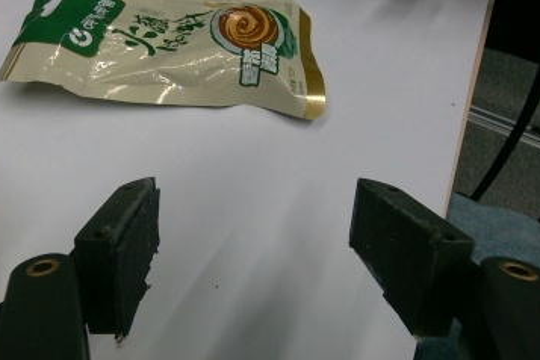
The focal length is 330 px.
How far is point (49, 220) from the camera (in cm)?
14.6
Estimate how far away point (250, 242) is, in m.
0.145
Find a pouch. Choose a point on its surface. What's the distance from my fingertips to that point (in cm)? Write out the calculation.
Where the fingertips would meet: at (254, 201), depth ≈ 11.4 cm
Pouch: at (171, 50), depth ≈ 19.7 cm
Forward = object depth − fingertip depth = 19.7 − 11.4 = 8.3 cm
Right of the fingertips ≈ -4.3 cm
Down from the fingertips ≈ -8.5 cm
Straight-line distance = √(forward² + right² + down²) = √(8.3² + (-4.3)² + (-8.5)²) = 12.6 cm
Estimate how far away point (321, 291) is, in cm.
13.5
